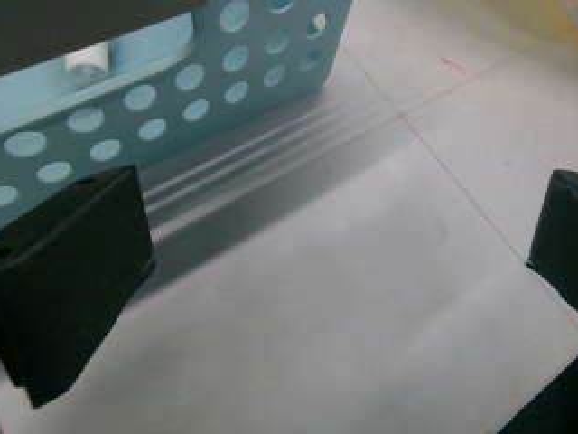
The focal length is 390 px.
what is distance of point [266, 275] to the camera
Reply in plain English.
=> Point [266, 275] sits 131mm from the camera.
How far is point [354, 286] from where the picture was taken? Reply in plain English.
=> From where the picture was taken, point [354, 286] is about 131mm away.
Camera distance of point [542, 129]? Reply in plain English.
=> Point [542, 129] is at a depth of 165mm.
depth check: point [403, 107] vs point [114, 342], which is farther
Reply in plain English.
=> In this photo, of point [403, 107] and point [114, 342], the more distant one is point [403, 107].
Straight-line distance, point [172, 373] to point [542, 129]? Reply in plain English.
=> The distance from point [172, 373] to point [542, 129] is 175mm.
